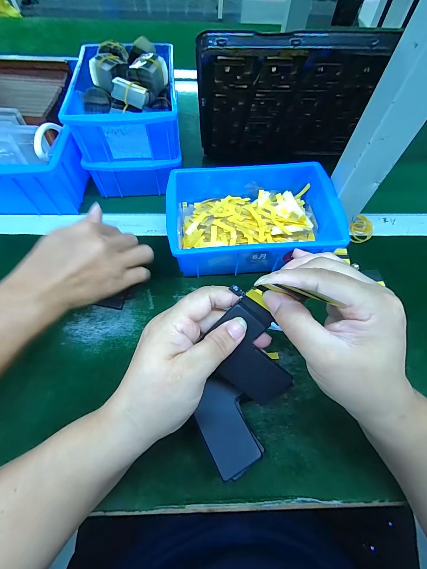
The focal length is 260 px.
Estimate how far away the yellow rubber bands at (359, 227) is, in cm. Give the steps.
Edge pixels: (361, 214), (361, 243)
True span ≈ 4.1 cm
Apparent span = 243 - 214 = 29 px
Distance = focal length * true span / apparent span = 260 * 4.1 / 29 = 36.8 cm
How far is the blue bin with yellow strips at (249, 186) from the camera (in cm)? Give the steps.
Edge pixels: (165, 224), (346, 215)
True span ≈ 23.5 cm
Apparent span = sqrt((346 - 165)^2 + (224 - 215)^2) = 181 px
Distance = focal length * true span / apparent span = 260 * 23.5 / 181 = 33.8 cm
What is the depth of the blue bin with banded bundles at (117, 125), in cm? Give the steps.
Edge pixels: (58, 113), (177, 113)
True span ≈ 16.3 cm
Apparent span = 177 - 58 = 119 px
Distance = focal length * true span / apparent span = 260 * 16.3 / 119 = 35.6 cm
